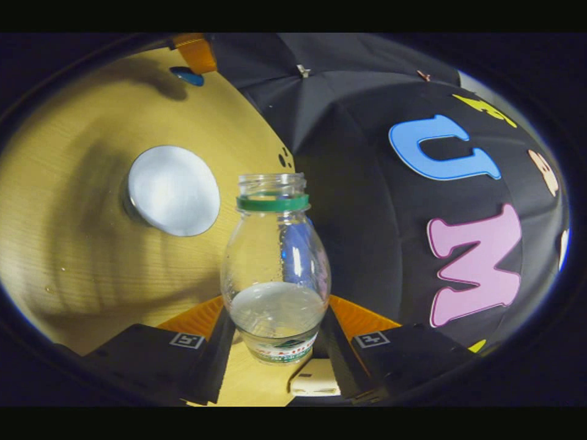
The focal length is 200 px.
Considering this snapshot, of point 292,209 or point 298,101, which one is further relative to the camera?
point 298,101

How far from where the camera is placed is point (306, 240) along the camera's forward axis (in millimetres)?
98

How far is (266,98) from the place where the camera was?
0.534 meters

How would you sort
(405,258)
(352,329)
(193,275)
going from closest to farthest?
(352,329), (193,275), (405,258)

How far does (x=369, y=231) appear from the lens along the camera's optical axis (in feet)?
1.697

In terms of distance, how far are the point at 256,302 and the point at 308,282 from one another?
30 mm

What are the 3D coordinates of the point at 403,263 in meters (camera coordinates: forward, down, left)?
(0.447, 0.128, -0.297)

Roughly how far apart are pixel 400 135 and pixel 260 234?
0.586m

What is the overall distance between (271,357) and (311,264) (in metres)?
0.100

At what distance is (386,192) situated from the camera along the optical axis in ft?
1.702

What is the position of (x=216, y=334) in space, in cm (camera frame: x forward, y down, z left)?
(7.8, 6.8, 3.8)

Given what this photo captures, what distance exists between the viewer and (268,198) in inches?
3.44

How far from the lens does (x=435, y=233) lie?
422 millimetres

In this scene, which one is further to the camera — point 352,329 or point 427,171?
point 427,171

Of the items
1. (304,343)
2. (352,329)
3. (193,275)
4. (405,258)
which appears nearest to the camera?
(352,329)

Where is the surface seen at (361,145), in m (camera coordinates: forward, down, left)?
(0.541, -0.262, -0.217)

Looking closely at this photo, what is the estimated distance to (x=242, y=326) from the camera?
98 mm

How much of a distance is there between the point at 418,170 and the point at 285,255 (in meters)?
0.561

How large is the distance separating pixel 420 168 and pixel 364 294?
0.439 m

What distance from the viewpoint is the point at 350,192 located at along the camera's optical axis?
0.571 meters

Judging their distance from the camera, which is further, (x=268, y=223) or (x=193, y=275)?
(x=193, y=275)

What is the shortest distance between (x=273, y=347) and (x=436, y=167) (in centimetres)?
61.8

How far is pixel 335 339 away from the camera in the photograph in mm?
83
